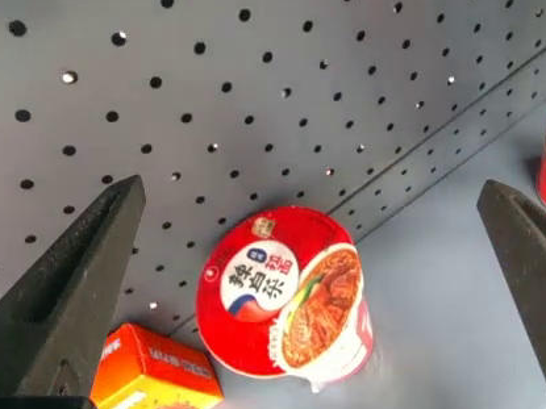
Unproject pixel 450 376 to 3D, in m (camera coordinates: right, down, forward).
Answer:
(0.118, 0.115, 0.279)

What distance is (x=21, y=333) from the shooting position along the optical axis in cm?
7.6

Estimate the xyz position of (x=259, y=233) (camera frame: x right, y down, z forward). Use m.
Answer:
(-0.008, 0.018, 0.261)

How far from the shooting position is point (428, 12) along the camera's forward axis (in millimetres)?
241

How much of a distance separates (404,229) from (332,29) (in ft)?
0.601

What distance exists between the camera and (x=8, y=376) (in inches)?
2.68

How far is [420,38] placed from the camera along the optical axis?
25.0cm

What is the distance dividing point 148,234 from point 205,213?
36 mm

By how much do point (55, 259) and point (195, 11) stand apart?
128 millimetres

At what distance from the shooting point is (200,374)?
318 millimetres

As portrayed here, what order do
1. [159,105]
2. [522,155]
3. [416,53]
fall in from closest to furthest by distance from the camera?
1. [159,105]
2. [416,53]
3. [522,155]

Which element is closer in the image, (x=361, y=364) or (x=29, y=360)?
(x=29, y=360)

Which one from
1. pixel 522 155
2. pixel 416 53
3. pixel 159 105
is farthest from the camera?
pixel 522 155

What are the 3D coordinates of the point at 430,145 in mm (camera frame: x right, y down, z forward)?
(117, -44, 317)

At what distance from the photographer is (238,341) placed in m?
0.230

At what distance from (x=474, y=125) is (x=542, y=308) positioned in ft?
0.874

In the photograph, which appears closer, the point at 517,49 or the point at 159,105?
the point at 159,105

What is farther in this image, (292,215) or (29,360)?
(292,215)

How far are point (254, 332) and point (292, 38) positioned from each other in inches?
5.98

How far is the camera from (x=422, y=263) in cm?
32.4

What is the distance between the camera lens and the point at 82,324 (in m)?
0.088

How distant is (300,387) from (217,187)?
0.167 meters

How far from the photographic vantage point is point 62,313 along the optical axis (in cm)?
8.0
